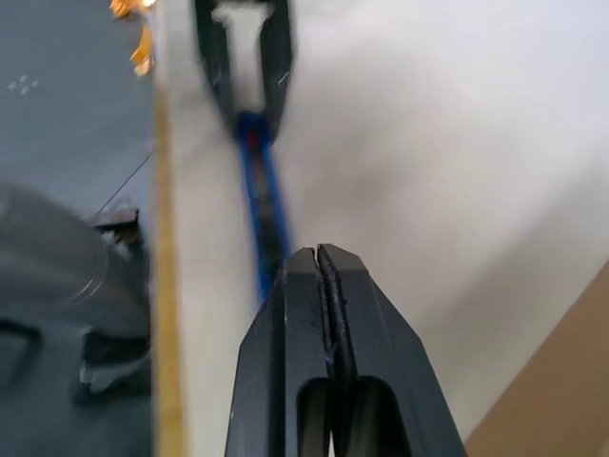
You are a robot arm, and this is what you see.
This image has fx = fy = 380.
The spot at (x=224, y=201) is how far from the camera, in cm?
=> That's 15.1 cm.
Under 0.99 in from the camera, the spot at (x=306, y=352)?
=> No
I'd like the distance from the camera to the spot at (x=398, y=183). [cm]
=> 16.7 cm.
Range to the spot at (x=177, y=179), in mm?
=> 153 mm, roughly.
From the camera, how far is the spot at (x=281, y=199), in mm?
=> The depth is 151 mm.
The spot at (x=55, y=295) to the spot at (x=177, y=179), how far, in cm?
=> Looks like 27.5 cm.
